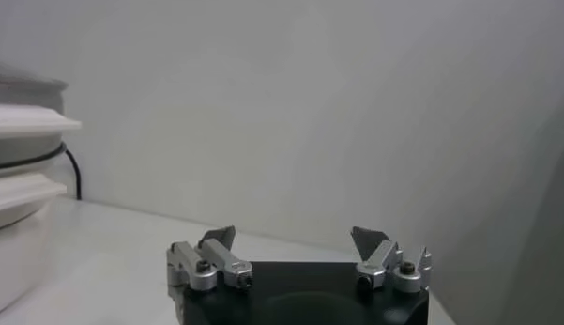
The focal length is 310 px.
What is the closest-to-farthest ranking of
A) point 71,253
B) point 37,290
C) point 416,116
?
point 37,290 < point 71,253 < point 416,116

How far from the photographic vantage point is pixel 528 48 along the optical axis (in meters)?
0.46

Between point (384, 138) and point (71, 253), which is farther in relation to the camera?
point (384, 138)

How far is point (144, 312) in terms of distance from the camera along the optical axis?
331 millimetres

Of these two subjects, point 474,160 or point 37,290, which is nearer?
point 37,290

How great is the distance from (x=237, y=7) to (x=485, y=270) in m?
0.61

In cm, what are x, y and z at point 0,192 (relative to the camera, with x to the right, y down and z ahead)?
(-21.6, 2.3, 23.3)

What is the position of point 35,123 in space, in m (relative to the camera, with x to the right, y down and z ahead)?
(-0.189, -0.030, 0.232)

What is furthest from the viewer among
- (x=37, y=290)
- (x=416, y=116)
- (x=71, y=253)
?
(x=416, y=116)

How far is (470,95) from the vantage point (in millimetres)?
480

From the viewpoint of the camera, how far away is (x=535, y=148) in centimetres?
48.2

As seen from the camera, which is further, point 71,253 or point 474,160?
point 474,160

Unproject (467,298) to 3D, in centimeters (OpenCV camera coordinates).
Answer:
(32.4, 23.6, 53.4)

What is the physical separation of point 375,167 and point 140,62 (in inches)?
17.76

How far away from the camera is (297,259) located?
0.50 m

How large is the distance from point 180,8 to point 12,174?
381mm

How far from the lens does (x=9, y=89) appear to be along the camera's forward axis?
242mm

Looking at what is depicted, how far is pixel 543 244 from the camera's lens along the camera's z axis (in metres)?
0.51

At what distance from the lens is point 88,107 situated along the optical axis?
557mm

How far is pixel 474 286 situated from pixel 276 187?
1.254ft

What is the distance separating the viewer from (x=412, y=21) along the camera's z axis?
47.3 cm

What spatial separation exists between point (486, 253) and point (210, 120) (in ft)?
1.72

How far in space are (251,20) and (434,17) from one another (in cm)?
28.6
